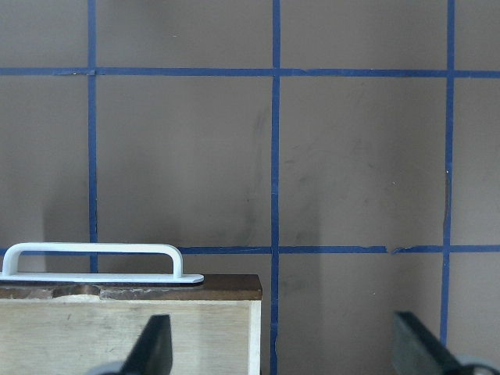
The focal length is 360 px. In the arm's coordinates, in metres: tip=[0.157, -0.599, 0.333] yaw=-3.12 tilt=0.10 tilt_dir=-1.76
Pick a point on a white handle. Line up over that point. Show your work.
White handle: pixel (11, 273)
Where the gripper would land: (256, 232)
Offset right in the image ≈ -0.235 m
Offset up in the image ≈ -0.018 m
Image right, in the arm's axes = (cos(yaw), sin(yaw)) = (cos(-3.12), sin(-3.12)) = (-1.000, -0.022)
Image up, in the arm's axes = (-sin(yaw), cos(yaw)) = (0.022, -1.000)
Move = offset right * image right + offset up * image up = -0.235 * (-1.000, -0.022) + (-0.018) * (0.022, -1.000) = (0.235, 0.023) m
Target = tip + move = (0.157, -0.599) + (0.235, 0.023) = (0.392, -0.576) m
Distance to move = sqrt(0.235^2 + 0.023^2) = 0.236 m
Already lined up (within 0.02 m)? 0.236 >= 0.02, so no
